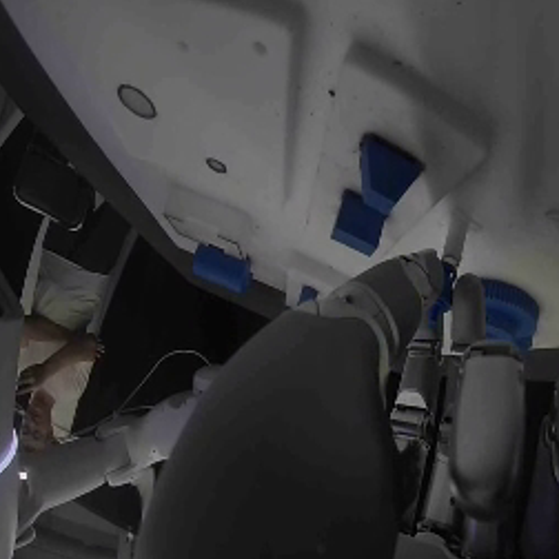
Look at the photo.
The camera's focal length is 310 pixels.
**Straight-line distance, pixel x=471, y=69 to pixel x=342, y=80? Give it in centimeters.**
3.9 cm

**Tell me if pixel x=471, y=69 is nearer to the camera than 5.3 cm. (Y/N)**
N

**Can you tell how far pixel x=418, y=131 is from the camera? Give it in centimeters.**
9.0 cm

